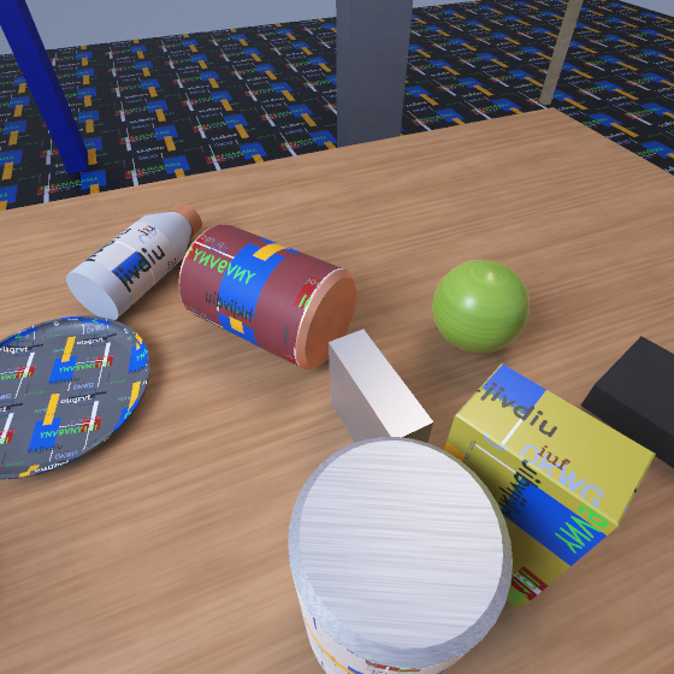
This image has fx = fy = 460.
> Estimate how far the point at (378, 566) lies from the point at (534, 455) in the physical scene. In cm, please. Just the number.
6.8
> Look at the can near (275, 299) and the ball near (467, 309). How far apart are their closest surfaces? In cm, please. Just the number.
5.6
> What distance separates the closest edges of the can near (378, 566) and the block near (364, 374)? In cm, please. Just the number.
2.4
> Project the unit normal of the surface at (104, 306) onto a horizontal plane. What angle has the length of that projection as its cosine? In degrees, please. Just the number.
0
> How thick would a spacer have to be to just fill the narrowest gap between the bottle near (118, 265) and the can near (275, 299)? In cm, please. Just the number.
4.9
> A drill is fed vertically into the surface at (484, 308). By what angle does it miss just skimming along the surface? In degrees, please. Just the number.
40
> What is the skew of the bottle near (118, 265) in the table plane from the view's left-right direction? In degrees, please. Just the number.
65
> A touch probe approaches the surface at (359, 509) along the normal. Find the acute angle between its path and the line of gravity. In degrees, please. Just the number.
0
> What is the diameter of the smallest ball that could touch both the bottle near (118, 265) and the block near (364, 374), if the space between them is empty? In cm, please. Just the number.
17.7
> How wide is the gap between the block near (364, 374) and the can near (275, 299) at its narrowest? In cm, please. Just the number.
1.9
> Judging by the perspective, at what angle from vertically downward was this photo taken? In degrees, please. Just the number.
43
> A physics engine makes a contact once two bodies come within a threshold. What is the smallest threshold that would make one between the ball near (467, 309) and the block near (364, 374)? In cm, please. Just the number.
6.5
